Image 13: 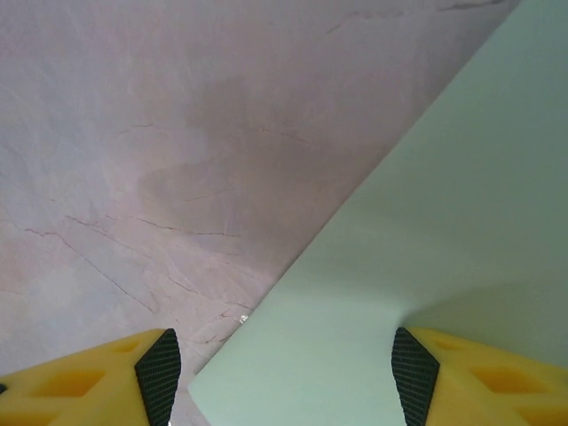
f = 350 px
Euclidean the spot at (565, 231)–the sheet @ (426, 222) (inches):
1.0
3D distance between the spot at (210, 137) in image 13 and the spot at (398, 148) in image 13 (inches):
2.0
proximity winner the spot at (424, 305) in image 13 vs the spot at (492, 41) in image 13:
spot at (492, 41) in image 13
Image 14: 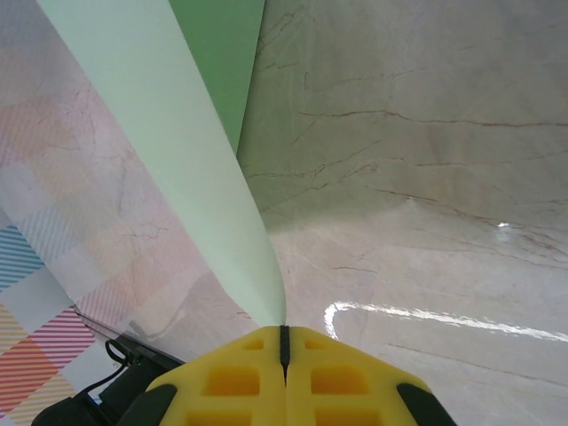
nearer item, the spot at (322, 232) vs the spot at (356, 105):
spot at (356, 105)
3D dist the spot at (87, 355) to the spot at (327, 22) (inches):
29.3
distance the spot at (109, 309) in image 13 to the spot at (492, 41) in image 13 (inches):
6.7
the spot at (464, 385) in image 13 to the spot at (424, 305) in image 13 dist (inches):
1.0
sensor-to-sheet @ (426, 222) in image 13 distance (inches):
3.1
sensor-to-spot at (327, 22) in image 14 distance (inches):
3.5
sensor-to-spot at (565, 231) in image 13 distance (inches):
2.6
